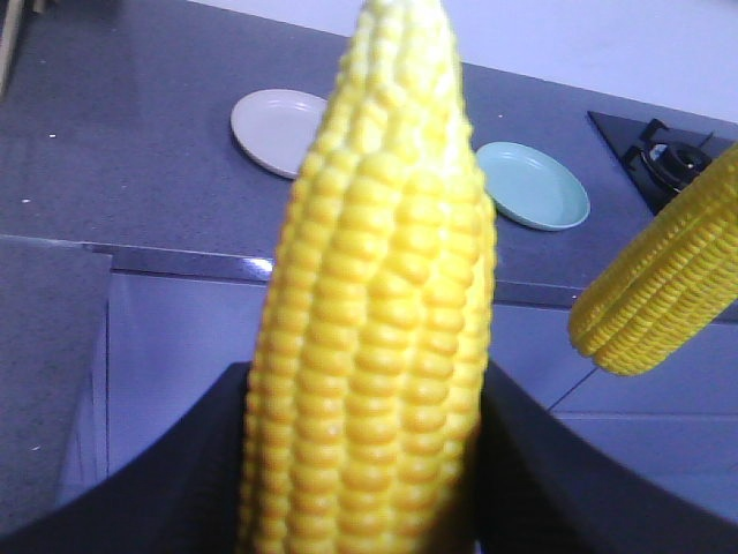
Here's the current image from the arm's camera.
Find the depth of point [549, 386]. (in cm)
103.8 cm
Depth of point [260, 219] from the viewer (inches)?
28.2 in
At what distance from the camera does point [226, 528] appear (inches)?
3.6 in
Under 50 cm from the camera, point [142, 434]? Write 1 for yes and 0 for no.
0
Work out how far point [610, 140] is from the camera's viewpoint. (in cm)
113.4 cm
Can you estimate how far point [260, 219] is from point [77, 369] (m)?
0.276 m
